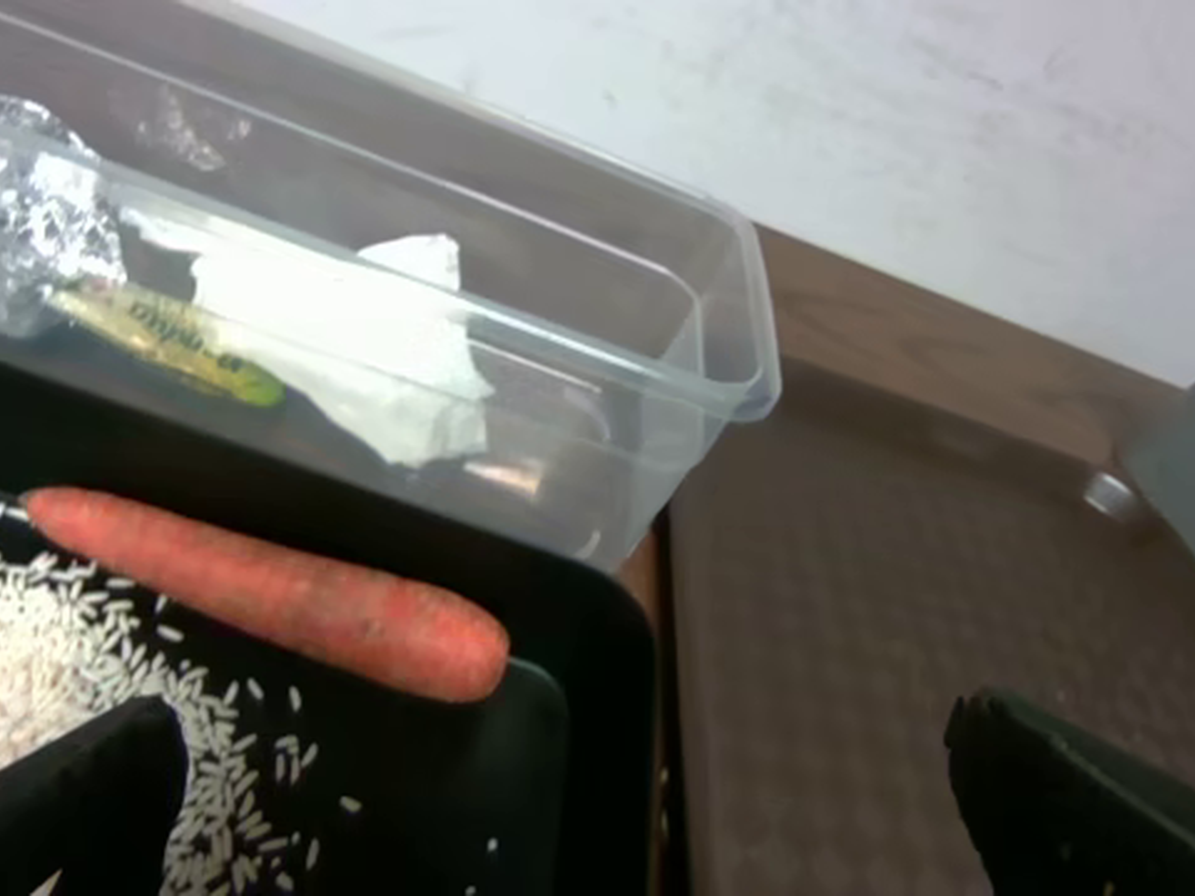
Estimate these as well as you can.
> Camera-to-black tray range?
A. 118mm
B. 63mm
C. 221mm
D. 415mm
C.
> how long is the carrot
A. 60mm
B. 130mm
B.
> To pick up the carrot, how wide is it across?
A. 24mm
B. 47mm
A.
